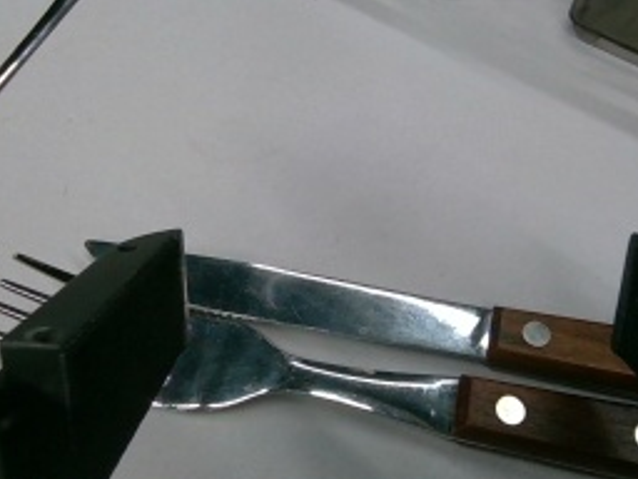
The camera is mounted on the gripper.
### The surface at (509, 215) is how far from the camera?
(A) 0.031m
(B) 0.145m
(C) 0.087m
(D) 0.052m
(B) 0.145m

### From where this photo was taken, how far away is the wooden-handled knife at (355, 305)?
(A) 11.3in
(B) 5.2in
(B) 5.2in

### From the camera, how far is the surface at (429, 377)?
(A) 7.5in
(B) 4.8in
(B) 4.8in

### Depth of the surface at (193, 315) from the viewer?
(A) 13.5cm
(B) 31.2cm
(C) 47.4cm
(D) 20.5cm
(A) 13.5cm

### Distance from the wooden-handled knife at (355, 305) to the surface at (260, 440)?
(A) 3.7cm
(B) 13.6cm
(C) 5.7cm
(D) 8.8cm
(A) 3.7cm

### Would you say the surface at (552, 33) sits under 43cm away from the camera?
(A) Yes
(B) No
(A) Yes

